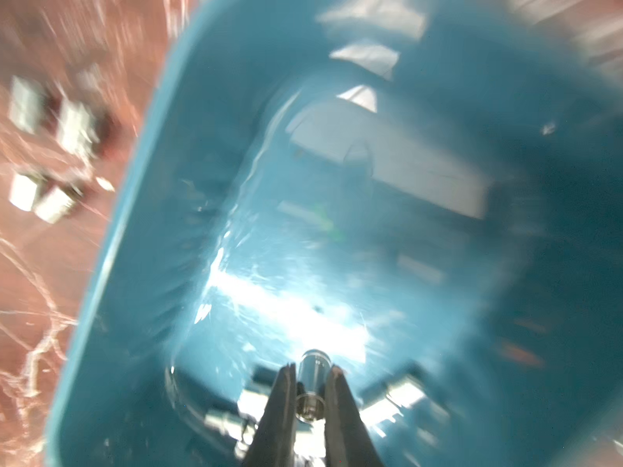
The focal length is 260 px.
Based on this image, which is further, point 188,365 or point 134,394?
point 188,365

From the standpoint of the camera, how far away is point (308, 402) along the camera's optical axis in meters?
0.08

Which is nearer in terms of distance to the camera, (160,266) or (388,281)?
(160,266)

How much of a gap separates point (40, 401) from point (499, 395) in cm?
31.3

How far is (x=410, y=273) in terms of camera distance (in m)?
0.14

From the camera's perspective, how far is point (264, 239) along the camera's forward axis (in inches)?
5.85

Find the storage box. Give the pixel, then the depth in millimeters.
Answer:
(180,242), 123 millimeters

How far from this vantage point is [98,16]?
0.14 metres

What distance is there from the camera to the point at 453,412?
12.8 centimetres

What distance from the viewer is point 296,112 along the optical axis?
132mm

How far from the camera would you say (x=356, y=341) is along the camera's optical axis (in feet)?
0.50

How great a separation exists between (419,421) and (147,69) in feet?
0.77

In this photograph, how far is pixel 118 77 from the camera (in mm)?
148

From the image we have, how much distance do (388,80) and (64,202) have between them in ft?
0.66

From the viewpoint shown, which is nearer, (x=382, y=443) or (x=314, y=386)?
(x=314, y=386)

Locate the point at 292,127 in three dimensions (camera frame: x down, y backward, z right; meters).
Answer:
(-0.051, -0.135, -0.010)

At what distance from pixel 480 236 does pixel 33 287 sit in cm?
29.1

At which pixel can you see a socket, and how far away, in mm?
(315, 364), 93 mm

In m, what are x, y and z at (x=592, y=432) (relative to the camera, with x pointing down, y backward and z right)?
(0.056, -0.080, 0.084)
